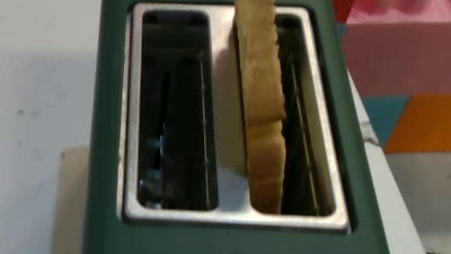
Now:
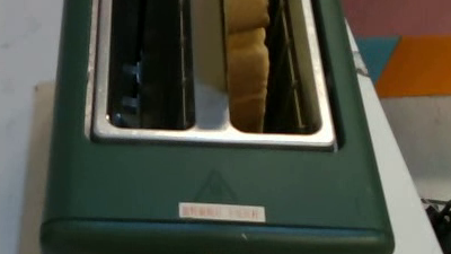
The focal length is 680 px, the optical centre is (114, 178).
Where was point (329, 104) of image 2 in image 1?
[342, 188]
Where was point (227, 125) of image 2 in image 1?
[248, 207]
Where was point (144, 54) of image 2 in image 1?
[167, 128]
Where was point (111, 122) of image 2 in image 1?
[140, 202]
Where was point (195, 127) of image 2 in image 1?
[218, 208]
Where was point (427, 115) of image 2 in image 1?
[439, 171]
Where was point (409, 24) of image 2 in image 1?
[419, 83]
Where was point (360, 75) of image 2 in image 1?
[371, 144]
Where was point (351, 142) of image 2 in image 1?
[363, 225]
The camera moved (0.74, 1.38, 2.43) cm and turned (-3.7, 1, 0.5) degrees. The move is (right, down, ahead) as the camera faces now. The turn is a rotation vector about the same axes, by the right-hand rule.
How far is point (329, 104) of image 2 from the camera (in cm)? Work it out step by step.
Same point in image 1: (342, 188)
Lens distortion: small
Without the rotation = (342, 188) rotated by (3.7, -1, -0.5) degrees = (329, 142)
Shift in y = 142 - 104 = 38 px
Pixels from centre = 142 - 178 = -36 px
Depth = (focal length * move down - pixels from centre * move ahead) / shift = (680 * 1.38 - (-36) * 2.43) / 38 = (938.4 - (-87.48)) / 38 = 1025.88 / 38 = 27.0 cm
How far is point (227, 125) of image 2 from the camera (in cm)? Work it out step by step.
Same point in image 1: (248, 207)
Lens distortion: small
Without the rotation = (248, 207) rotated by (3.7, -1, -0.5) degrees = (236, 162)
Shift in y = 162 - 125 = 37 px
Pixels from centre = 162 - 178 = -16 px
Depth = (focal length * move down - pixels from centre * move ahead) / shift = (680 * 1.38 - (-16) * 2.43) / 37 = (938.4 - (-38.88)) / 37 = 977.28 / 37 = 26.4 cm
